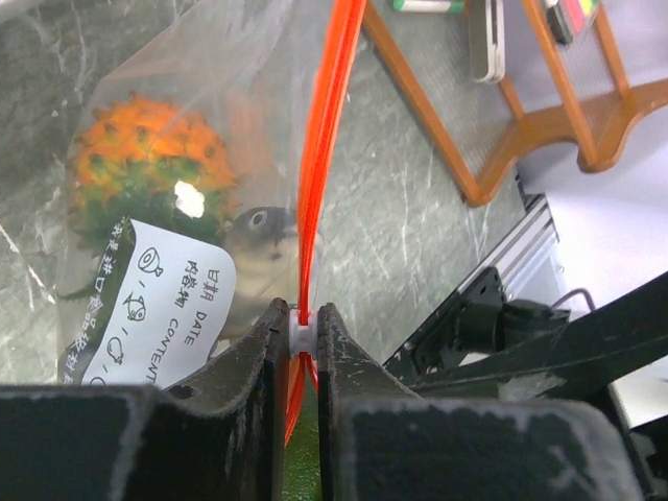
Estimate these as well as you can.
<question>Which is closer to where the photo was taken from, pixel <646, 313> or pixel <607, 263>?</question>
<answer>Pixel <646, 313></answer>
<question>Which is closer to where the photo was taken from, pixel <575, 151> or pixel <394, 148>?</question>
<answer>Pixel <394, 148></answer>
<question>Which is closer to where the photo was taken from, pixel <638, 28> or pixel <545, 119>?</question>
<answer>Pixel <638, 28></answer>
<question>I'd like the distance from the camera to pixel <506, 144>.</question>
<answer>Approx. 63.5 centimeters</answer>
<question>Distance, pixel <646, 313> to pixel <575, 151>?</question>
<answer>Approx. 58.5 centimeters</answer>
